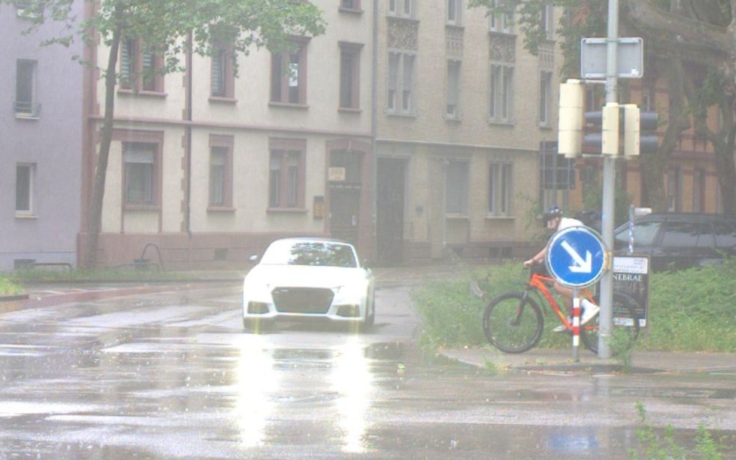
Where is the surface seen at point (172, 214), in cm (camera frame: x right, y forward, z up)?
(-571, 7550, 43)

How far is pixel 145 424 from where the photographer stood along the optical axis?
17481 millimetres

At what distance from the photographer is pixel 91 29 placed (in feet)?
236

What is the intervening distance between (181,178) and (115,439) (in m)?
60.3

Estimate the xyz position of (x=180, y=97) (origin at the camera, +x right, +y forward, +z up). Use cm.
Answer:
(-551, 7579, 384)

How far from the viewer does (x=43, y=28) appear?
70163 millimetres

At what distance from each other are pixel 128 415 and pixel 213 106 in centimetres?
5990

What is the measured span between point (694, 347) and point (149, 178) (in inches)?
1731

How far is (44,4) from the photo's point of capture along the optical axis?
70.3 m

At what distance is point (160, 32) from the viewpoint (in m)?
64.5

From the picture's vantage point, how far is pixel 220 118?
7776cm

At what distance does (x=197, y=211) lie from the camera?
76582 mm

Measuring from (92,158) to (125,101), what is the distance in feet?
6.86

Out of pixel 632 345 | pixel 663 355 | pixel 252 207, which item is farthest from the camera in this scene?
pixel 252 207

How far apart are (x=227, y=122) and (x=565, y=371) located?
2021 inches

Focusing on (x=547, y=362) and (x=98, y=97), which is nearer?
(x=547, y=362)

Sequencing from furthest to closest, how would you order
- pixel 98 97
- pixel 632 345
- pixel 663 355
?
1. pixel 98 97
2. pixel 663 355
3. pixel 632 345

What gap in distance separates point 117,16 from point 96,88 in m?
2.19

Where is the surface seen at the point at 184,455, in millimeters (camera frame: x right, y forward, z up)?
(-1081, 15173, -1316)

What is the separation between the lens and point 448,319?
3295 cm

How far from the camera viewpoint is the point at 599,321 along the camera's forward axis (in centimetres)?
2778

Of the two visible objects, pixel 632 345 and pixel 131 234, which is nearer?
pixel 632 345

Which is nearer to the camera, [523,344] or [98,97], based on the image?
[523,344]
